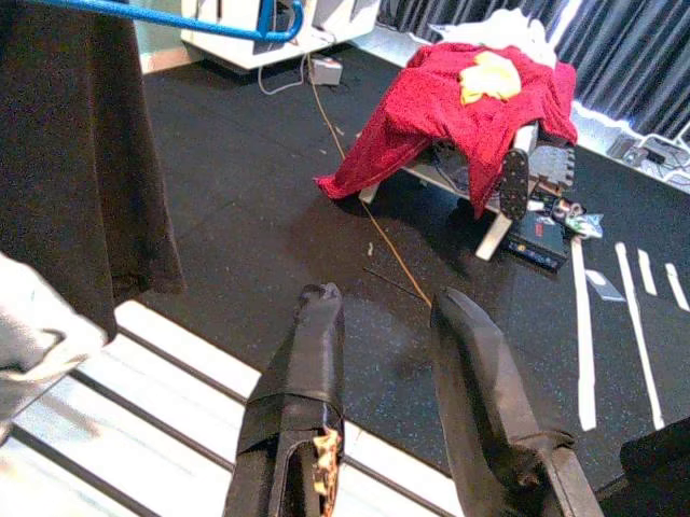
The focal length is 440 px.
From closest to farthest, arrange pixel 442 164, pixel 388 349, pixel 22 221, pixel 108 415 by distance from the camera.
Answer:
pixel 22 221 < pixel 108 415 < pixel 388 349 < pixel 442 164

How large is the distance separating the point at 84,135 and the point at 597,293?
153.2 centimetres

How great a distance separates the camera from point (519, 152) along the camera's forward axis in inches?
40.56

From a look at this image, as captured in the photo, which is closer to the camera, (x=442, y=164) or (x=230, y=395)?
(x=230, y=395)

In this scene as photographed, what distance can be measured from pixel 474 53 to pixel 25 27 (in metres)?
1.340

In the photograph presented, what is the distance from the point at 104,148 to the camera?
421 mm

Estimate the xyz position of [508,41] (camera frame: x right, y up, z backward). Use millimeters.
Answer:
(547, 720, -1457)

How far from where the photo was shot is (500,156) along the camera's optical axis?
1.110 meters

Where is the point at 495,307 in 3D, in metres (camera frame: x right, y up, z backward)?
(0.435, -0.153, -1.265)

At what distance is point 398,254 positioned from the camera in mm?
1327

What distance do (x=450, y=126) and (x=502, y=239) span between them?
0.498 metres

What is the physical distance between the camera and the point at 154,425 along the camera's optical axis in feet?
2.598

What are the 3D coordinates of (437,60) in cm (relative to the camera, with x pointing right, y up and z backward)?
(27.5, 58.6, -130.8)

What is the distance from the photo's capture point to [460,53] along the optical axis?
1372 millimetres

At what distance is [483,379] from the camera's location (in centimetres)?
6.8

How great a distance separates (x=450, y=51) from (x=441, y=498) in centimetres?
135.4

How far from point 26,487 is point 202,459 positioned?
269 mm

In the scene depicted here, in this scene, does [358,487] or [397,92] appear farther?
[397,92]

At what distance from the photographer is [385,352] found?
3.440 feet

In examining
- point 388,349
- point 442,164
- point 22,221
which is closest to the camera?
point 22,221

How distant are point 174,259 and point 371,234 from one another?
2.958ft

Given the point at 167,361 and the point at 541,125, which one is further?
the point at 541,125

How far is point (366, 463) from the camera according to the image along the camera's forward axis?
2.800ft
